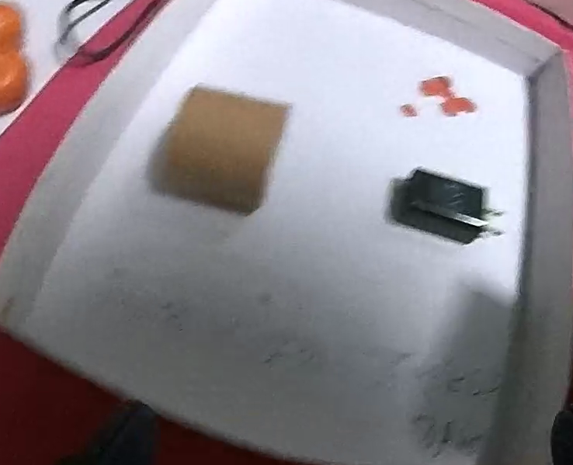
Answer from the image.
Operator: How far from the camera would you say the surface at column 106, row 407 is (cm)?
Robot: 19.6
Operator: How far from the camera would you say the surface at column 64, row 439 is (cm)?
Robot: 18.6
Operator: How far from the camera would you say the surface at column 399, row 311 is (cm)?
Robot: 23.0
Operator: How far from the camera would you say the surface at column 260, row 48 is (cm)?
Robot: 29.9
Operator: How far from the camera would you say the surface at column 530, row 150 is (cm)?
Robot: 29.4
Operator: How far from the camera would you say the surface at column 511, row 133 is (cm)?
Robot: 29.7
